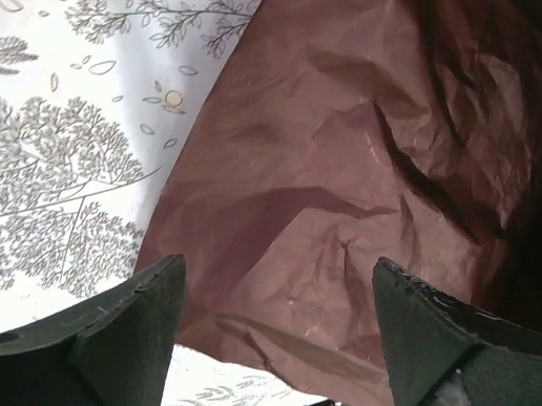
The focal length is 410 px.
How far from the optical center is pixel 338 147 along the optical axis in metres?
0.219

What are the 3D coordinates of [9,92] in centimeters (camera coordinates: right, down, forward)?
(-10.9, -4.6, 17.3)

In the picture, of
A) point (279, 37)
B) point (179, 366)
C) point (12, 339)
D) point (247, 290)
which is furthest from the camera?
point (179, 366)

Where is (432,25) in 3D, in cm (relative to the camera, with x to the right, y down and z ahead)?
(8.0, -8.8, 20.2)

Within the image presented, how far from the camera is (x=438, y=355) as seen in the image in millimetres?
84

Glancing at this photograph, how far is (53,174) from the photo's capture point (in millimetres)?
191

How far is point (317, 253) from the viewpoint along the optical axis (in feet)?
0.799

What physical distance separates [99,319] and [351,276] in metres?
0.192

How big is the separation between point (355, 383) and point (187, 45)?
23.1 centimetres

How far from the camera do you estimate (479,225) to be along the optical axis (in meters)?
0.263

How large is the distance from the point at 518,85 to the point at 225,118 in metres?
0.166

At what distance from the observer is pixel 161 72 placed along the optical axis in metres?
0.183

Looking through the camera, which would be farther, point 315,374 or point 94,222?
point 315,374

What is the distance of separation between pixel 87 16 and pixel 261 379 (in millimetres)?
238

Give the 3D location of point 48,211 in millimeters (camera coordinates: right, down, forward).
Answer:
(-106, 4, 198)

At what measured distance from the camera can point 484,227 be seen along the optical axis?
0.264 metres

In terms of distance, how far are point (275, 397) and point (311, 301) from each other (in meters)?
0.090

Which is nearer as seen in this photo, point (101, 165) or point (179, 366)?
point (101, 165)

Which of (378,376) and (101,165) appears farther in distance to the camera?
(378,376)

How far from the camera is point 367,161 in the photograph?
0.226 m

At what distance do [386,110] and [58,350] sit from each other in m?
0.192

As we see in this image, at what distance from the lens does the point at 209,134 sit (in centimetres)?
20.0

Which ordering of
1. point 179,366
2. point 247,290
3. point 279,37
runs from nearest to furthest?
point 279,37
point 247,290
point 179,366
